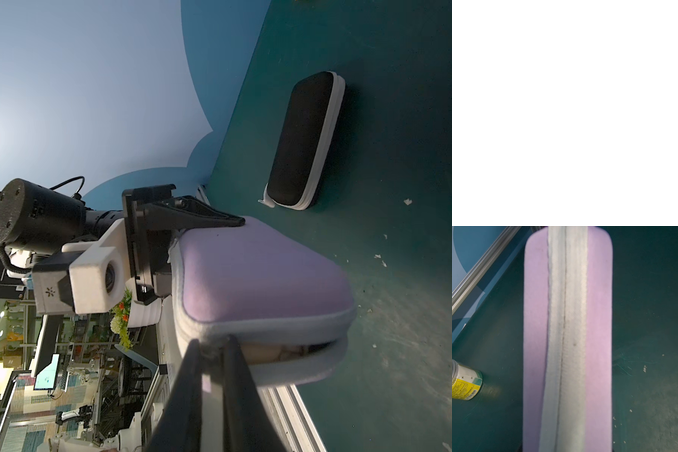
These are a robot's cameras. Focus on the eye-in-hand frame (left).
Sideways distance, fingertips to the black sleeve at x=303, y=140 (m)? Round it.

0.13 metres right

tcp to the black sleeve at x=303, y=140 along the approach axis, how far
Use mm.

approximately 284 millimetres

